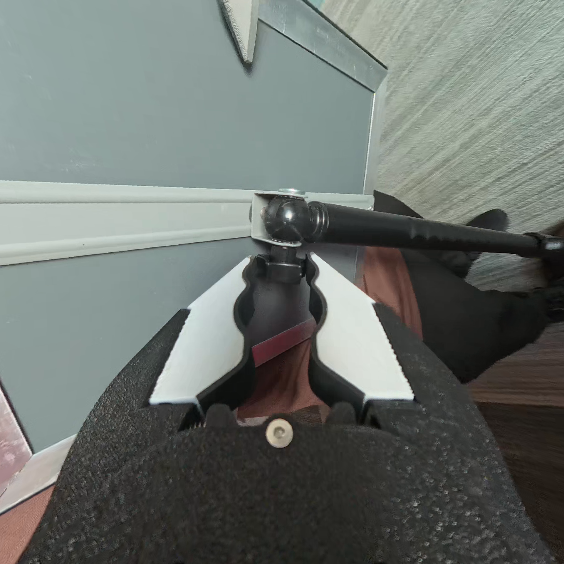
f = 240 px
The distance from the camera to the point at (240,101) is 128 millimetres.
Along the camera's viewing axis, the point at (66,75) is 83 millimetres out.
Of the point at (452,318) and the point at (461,501), the more distant from the viewpoint is the point at (452,318).
